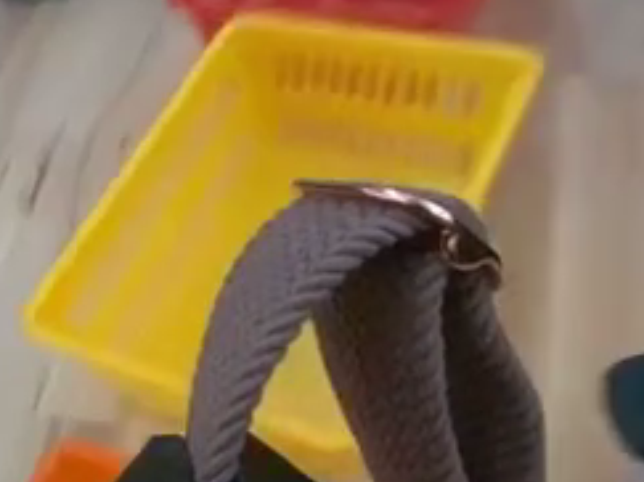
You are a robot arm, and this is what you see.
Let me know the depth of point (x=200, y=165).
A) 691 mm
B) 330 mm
B)
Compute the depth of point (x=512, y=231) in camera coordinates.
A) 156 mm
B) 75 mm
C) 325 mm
C)
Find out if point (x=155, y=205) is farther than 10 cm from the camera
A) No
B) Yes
B)
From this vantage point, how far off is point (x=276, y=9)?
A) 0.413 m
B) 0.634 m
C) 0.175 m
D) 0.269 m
A)
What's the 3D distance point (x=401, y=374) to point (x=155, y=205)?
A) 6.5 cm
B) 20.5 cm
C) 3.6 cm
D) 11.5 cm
B)
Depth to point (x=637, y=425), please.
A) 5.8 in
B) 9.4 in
B)
